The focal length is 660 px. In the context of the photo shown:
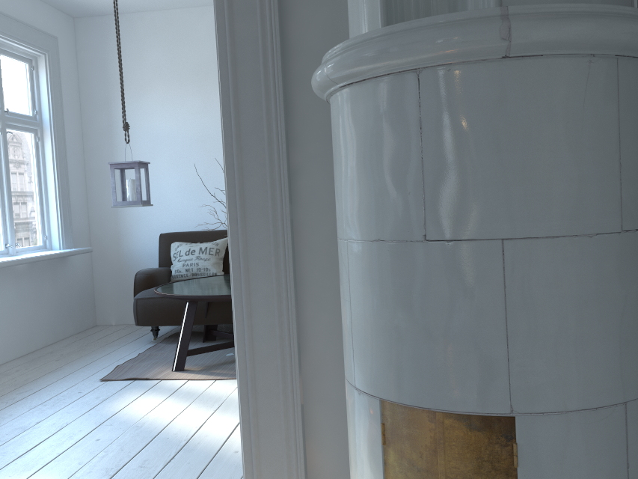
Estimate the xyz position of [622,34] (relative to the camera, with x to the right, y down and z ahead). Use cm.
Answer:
(52, -35, 112)

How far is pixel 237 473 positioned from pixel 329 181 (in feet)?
4.41

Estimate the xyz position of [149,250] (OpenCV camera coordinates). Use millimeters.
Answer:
(-1543, 99, 6088)

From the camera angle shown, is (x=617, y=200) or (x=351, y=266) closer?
(x=617, y=200)

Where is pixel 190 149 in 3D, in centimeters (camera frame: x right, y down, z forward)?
(-115, -81, 598)

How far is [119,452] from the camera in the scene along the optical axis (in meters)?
2.88

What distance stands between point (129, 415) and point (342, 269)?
2341 millimetres

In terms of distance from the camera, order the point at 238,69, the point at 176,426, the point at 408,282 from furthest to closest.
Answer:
the point at 176,426
the point at 238,69
the point at 408,282

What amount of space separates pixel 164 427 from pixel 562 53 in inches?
104

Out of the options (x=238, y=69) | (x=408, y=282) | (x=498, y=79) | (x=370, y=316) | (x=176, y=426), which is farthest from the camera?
(x=176, y=426)

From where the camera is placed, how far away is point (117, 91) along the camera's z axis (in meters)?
6.04

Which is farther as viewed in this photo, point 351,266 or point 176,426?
point 176,426

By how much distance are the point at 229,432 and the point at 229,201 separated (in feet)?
5.19

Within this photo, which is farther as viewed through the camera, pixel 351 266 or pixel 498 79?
pixel 351 266

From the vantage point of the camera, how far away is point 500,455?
3.91 feet

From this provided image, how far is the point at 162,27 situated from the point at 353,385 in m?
5.24

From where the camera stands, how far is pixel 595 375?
118 centimetres

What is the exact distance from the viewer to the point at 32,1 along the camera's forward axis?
5.39m

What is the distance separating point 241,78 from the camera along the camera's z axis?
179 centimetres

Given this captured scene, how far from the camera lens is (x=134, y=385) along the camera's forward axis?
13.0 ft

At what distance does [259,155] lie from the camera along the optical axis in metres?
1.80

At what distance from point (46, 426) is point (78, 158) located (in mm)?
3278

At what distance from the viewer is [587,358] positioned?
117 centimetres
